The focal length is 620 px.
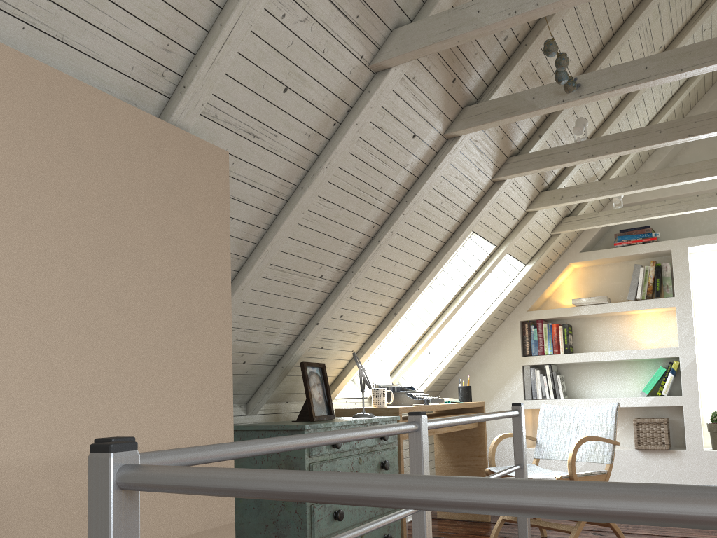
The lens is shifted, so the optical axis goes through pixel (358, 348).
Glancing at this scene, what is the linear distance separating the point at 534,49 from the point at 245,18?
1.33 meters

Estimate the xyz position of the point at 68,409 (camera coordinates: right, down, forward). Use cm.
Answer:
(-57, 12, 122)

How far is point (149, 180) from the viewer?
144 cm

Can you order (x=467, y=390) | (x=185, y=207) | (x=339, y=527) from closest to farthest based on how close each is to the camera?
(x=185, y=207) → (x=339, y=527) → (x=467, y=390)

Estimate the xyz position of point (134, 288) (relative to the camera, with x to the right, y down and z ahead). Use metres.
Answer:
(-0.50, -0.13, 1.38)

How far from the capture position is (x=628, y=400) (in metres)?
4.18

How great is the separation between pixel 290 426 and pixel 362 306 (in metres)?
0.85

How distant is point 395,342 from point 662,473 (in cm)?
198

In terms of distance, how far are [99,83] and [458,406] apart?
284 centimetres

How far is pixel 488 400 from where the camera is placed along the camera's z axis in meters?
4.67

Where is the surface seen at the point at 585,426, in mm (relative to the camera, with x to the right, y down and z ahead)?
(1268, 432, 3448)

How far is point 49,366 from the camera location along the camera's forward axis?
119 cm

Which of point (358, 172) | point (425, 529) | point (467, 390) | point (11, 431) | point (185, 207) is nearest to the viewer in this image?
point (11, 431)

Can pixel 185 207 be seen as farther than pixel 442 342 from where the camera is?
No

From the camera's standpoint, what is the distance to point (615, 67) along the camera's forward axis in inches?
82.8

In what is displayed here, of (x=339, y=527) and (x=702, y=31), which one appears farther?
(x=702, y=31)

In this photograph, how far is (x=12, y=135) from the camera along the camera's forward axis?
1160 mm

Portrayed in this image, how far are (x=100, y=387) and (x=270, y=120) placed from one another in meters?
0.95

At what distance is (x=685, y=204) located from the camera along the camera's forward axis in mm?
3588

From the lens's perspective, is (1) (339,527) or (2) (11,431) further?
(1) (339,527)

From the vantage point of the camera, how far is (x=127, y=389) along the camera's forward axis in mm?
1344

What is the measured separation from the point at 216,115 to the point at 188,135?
0.46ft

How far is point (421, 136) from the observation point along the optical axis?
7.65 ft
